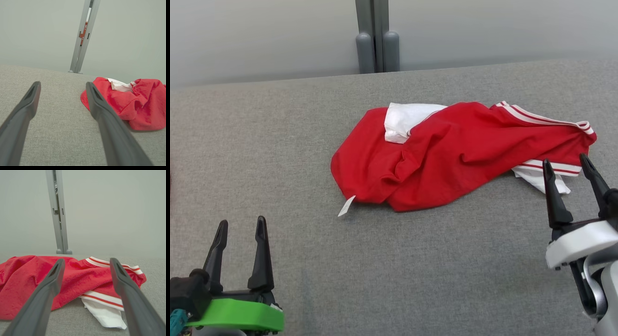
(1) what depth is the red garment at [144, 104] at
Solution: 27.7 cm
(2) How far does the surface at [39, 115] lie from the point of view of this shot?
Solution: 22.7 cm
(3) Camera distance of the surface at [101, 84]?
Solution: 35.0 cm
